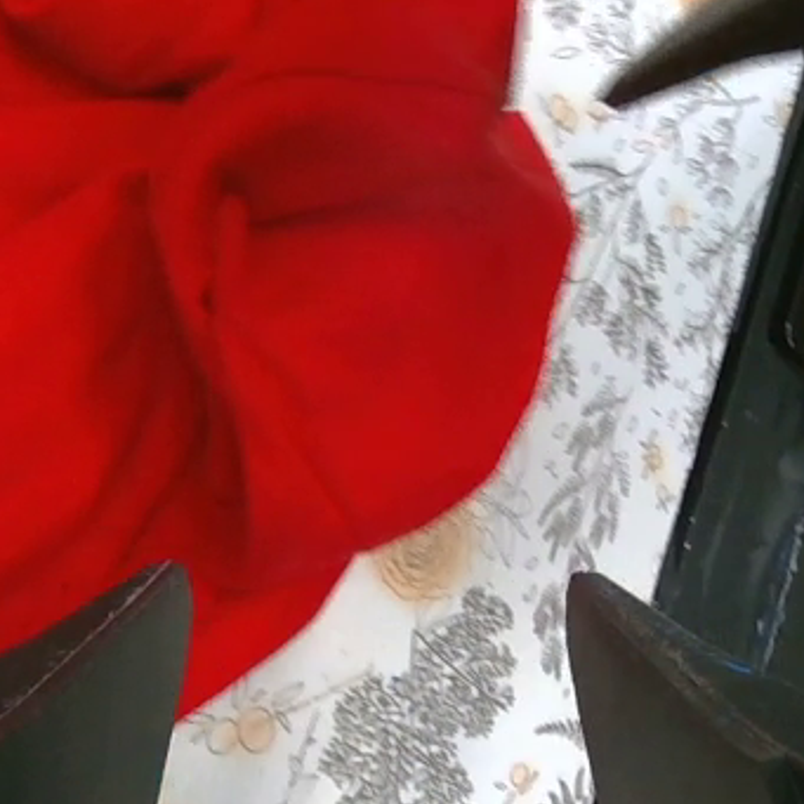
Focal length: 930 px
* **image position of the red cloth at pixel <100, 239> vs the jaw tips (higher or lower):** Higher.
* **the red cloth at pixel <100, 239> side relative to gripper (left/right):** Left.
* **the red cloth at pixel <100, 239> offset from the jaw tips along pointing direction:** 9 centimetres.
